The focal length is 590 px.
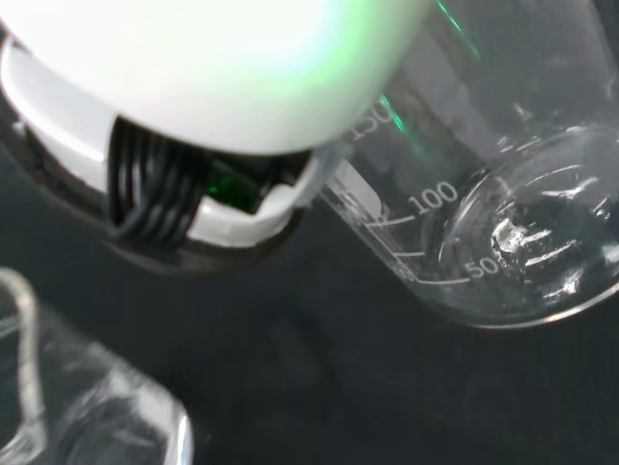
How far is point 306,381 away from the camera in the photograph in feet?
0.790

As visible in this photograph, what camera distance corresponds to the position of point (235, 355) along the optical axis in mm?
259

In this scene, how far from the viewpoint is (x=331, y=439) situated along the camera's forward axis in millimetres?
224

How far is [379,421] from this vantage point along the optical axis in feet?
0.726

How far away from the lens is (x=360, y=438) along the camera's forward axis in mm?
220

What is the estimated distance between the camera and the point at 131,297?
29.9cm

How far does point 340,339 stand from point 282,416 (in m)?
0.038

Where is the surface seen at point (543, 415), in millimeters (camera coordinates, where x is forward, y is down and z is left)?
(204, 62, -79)

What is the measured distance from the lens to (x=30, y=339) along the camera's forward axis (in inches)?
12.07

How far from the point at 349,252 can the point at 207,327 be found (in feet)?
0.244

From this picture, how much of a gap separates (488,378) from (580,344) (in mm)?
34

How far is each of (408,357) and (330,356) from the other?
0.106ft

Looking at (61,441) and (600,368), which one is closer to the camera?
(600,368)

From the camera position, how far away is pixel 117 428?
0.847 ft

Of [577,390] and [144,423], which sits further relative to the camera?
[144,423]

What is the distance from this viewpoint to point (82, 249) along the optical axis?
33.2 cm

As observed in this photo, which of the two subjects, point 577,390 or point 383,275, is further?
point 383,275

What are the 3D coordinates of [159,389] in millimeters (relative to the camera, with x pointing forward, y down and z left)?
(262, 69, 67)

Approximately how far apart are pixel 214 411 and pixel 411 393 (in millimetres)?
83

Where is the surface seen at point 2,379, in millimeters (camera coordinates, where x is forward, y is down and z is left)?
(297, 73, 154)

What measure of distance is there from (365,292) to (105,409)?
12.7cm
